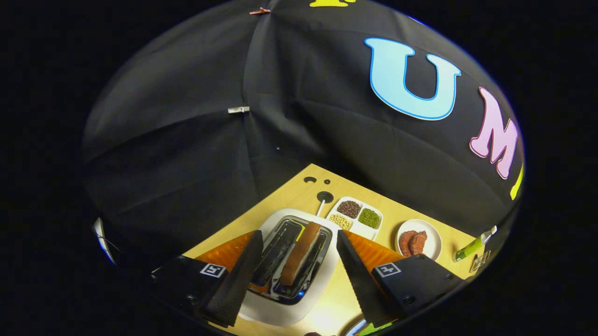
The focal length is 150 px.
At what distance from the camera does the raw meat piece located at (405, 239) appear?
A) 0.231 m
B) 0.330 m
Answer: B
